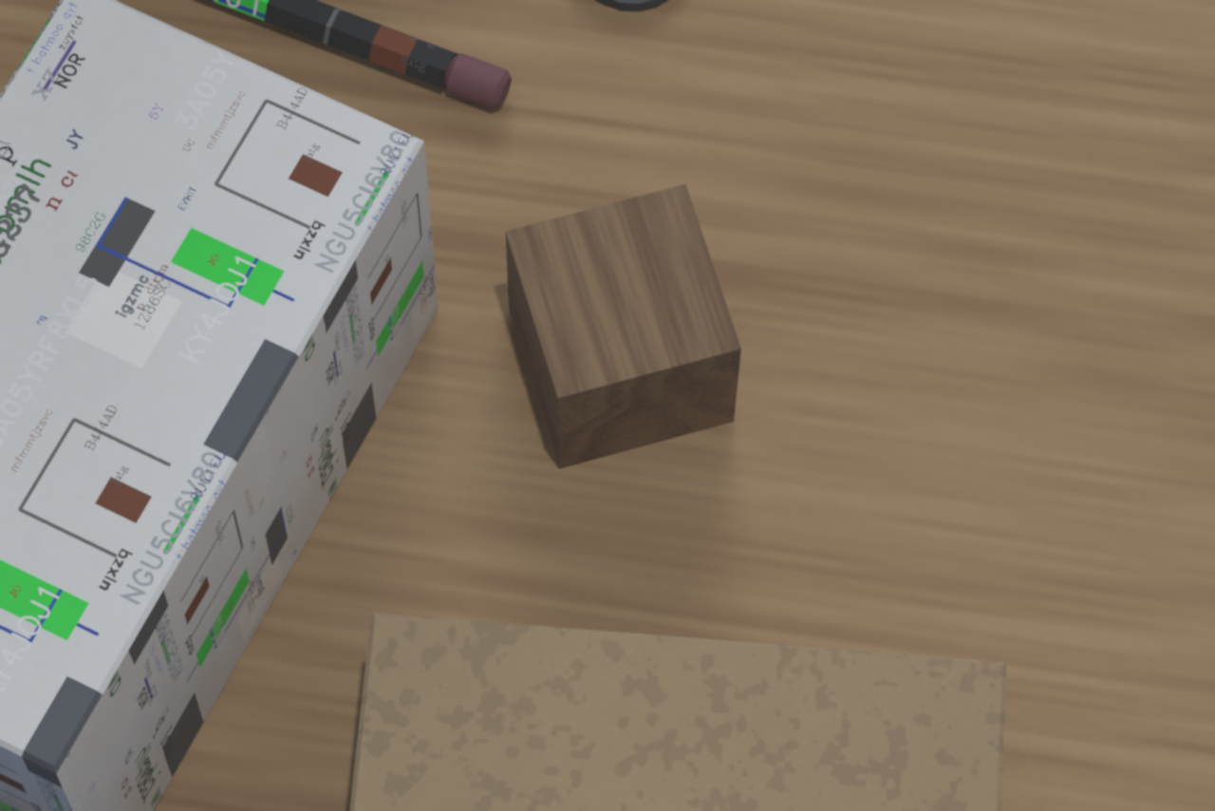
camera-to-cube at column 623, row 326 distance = 64.6cm
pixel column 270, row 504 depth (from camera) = 62.9cm
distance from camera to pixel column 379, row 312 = 64.2cm
